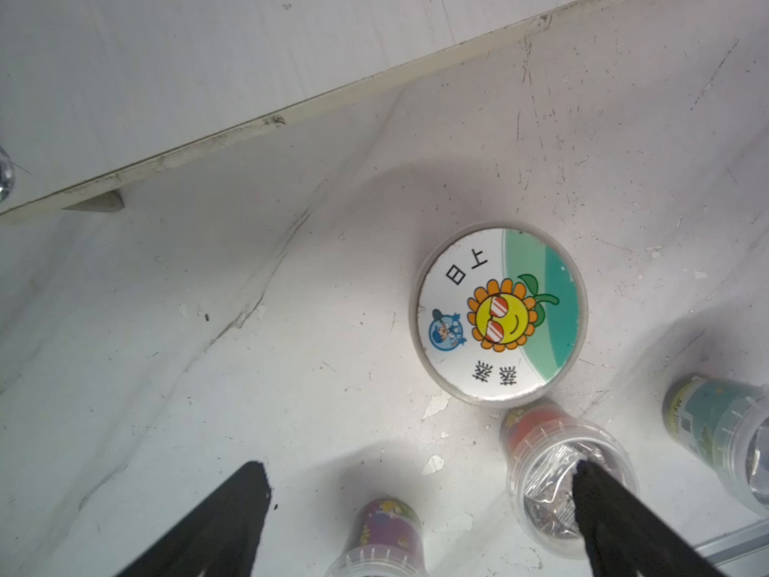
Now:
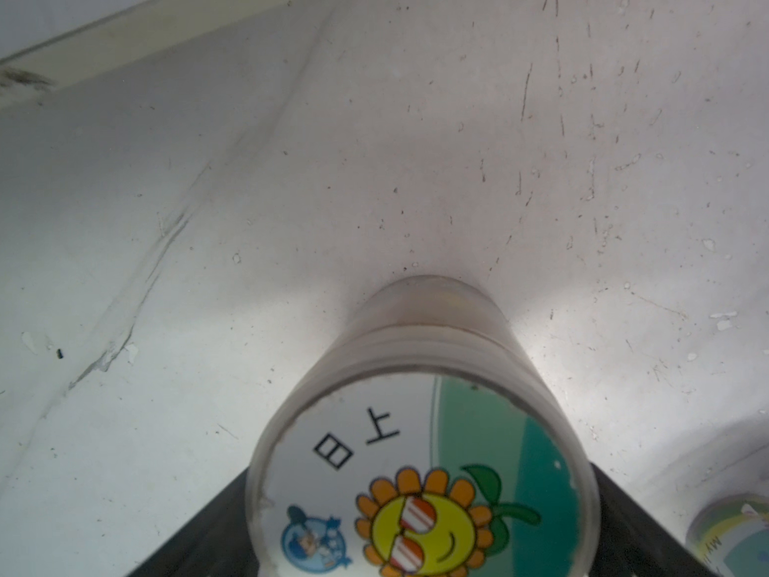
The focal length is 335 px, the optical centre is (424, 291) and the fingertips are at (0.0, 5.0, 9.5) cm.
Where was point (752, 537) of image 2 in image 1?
[698, 389]
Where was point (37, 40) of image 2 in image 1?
[297, 100]
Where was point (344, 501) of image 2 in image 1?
[461, 303]
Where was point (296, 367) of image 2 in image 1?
[380, 309]
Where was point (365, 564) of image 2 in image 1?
[473, 340]
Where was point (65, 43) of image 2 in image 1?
[309, 102]
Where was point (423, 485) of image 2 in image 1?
[500, 288]
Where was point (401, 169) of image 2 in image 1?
[448, 172]
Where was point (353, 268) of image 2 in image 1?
[419, 237]
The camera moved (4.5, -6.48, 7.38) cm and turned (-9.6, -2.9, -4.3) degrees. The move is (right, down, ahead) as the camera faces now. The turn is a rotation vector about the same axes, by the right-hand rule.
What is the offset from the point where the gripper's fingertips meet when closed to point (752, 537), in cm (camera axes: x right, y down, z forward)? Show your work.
Match in image 1: (698, 389)
Lens distortion: small
Corrected for the turn = (698, 389) rotated by (9.6, 2.9, 4.3) degrees = (710, 354)
Disparity in y = 354 − 537 = -183 px
Pixels from centre = 354 − 291 = 63 px
Depth = (focal length × move down − pixels from centre × move ahead) / disparity = (335 × (-6.48) − 63 × 7.38) / (-183) = (-2170.8 − 464.94) / (-183) = -2635.74 / (-183) = 14.4 cm
Right of the camera ≈ 14.2 cm
Down from the camera ≈ 9.9 cm
Offset = (right, down, depth) − fingertips = (14.2, 9.9, 14.4) − (0.0, 5.0, 9.5) = (14.2, 4.9, 4.9) cm
If I closed now, would that point be between the fingertips? no
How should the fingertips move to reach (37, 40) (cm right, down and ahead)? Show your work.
Match in image 1: (297, 100)
Lens distortion: small
Corrected for the turn = (297, 100) rotated by (9.6, 2.9, 4.3) degrees = (320, 12)
Disparity in x = 320 − 37 = 283 px
Pixels from centre = 320 − 424 = -104 px
Depth = (focal length × move right − pixels from centre × move ahead) / disparity = (335 × 4.5 − (-104) × 7.38) / 283 = (1507.5 − (-767.52)) / 283 = 2275.02 / 283 = 8.0 cm
Right of the camera ≈ -9.3 cm
Down from the camera ≈ -5.7 cm
Offset = (right, down, depth) − fingertips = (-9.3, -5.7, 8.0) − (0.0, 5.0, 9.5) = (-9.3, -10.7, -1.5) cm
If I closed now, would that point be between the fingertips? no
